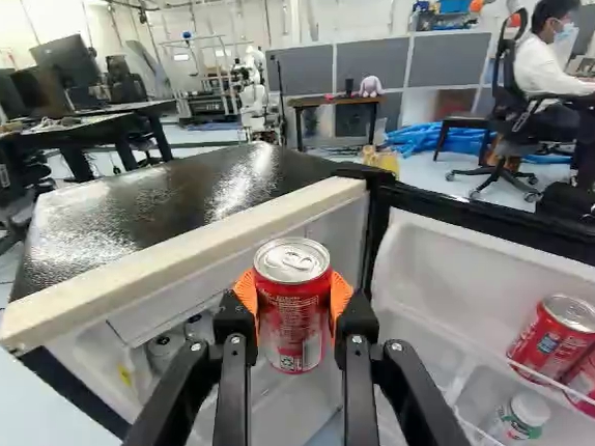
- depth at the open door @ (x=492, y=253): 0.303m
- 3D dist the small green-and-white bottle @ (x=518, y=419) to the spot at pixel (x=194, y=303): 0.434m
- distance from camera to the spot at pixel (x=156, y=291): 0.246m
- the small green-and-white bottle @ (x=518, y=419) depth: 0.292m
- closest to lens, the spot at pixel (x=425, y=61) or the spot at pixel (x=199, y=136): the spot at pixel (x=425, y=61)
